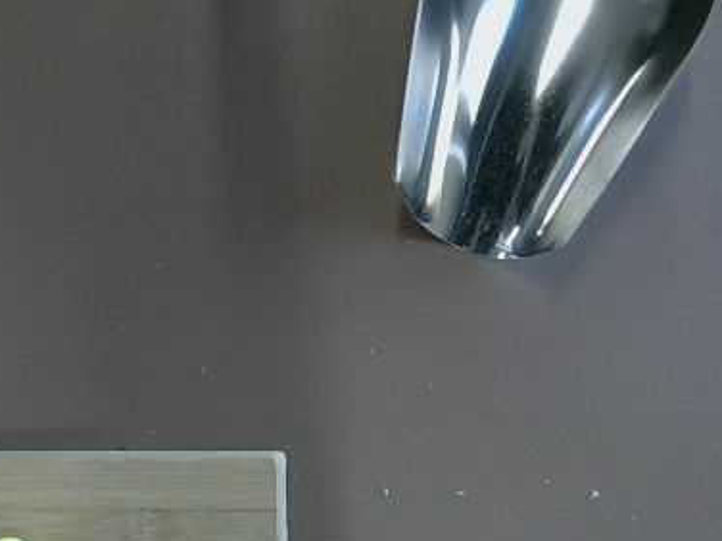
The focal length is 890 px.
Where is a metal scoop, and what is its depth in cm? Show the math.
Location: (559, 12)
Edge pixels: (411, 51), (663, 91)
Size in the image = √((663 − 411)² + (91 − 51)²) = 255 px
Real size ≈ 8.9 cm
Depth = focal length × real size / size in the image = 890 × 8.9 / 255 = 31.1 cm
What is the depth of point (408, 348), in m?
0.347
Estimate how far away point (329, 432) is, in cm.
35.0
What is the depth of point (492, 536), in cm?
34.8
